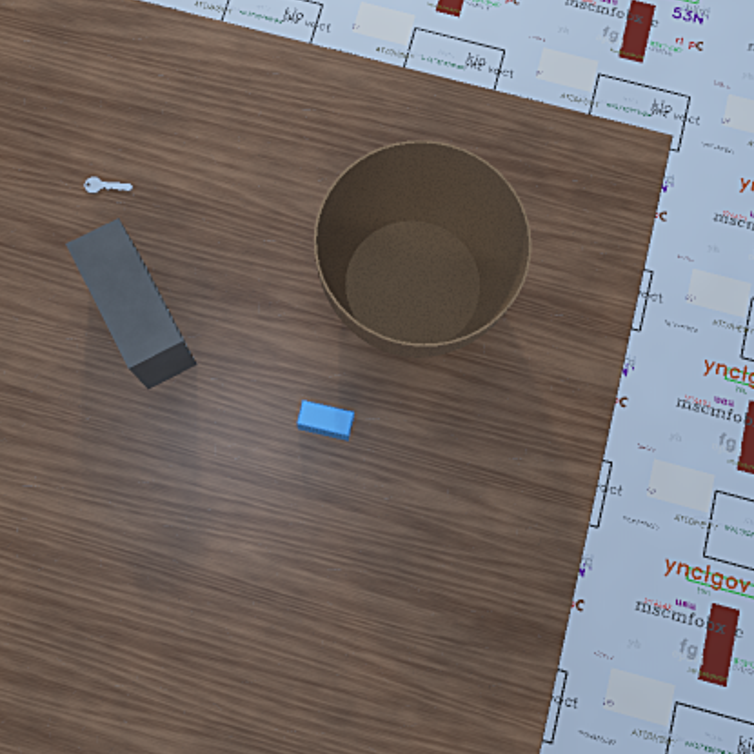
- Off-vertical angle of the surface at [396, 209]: 22 deg
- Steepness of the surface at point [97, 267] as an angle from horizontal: 0 deg
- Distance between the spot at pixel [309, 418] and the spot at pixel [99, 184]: 34.4 cm
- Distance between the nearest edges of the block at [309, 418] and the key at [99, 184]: 29.8 cm
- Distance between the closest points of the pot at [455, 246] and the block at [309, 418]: 6.6 cm
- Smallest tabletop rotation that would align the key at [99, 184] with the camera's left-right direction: 5 deg
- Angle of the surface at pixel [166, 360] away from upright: 1 deg
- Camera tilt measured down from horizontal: 77 deg
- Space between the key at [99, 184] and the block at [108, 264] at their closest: 6.9 cm
